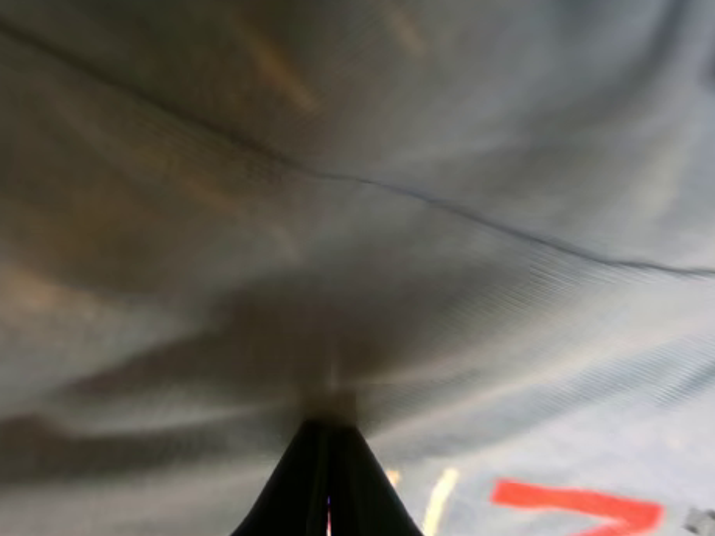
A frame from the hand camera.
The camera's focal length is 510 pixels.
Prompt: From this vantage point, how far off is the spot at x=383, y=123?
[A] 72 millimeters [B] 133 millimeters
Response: [A] 72 millimeters

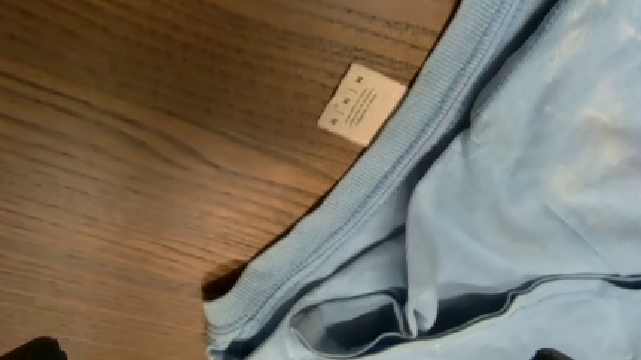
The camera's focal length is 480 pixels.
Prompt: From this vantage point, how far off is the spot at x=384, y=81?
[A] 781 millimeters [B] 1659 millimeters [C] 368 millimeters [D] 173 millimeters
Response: [D] 173 millimeters

